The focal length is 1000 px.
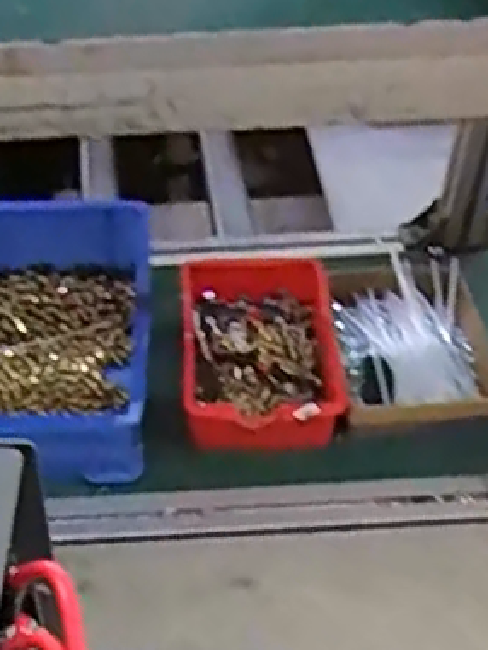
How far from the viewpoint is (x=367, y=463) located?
0.863 metres

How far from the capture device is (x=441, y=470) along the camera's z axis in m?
0.861

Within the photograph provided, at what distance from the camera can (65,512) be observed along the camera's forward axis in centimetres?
81.0

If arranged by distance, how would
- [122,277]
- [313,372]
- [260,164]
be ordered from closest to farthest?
1. [313,372]
2. [122,277]
3. [260,164]

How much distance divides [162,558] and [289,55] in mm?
392

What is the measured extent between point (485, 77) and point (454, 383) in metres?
0.380

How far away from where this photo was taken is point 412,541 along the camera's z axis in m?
0.809

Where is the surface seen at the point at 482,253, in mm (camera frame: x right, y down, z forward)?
(250, -73, 1101)

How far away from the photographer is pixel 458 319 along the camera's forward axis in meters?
0.959

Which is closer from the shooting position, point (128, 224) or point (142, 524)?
point (142, 524)

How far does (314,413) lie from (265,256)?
0.227 metres

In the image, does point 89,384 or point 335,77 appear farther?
point 89,384

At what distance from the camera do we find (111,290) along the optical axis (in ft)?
3.241

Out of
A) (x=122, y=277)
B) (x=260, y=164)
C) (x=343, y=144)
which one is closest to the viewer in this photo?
(x=122, y=277)

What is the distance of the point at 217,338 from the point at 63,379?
14.7 cm

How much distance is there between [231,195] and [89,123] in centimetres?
67.2

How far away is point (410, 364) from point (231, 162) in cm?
43.5

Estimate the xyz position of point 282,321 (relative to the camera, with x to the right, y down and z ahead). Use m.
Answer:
(0.035, -0.002, 0.946)

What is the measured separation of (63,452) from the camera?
2.565ft

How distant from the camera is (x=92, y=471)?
2.663 feet

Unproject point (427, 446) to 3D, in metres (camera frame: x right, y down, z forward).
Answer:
(0.157, 0.105, 0.868)

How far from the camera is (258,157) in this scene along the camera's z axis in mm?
1821

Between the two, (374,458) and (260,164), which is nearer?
(374,458)
